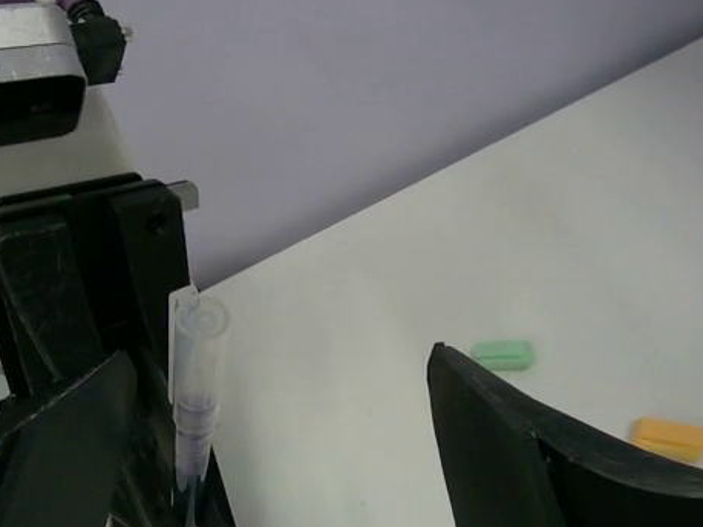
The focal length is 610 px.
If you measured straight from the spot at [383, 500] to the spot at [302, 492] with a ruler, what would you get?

7.2 cm.

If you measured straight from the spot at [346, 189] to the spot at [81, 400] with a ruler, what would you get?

64.7 cm.

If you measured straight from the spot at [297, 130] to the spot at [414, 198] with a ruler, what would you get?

15.2 cm.

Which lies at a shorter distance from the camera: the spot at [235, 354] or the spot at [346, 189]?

The spot at [235, 354].

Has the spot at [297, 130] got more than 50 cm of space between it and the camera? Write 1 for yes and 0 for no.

1

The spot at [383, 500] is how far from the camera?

46.8 cm.

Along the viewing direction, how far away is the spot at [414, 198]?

70.2 cm.

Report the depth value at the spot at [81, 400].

10.9 cm.

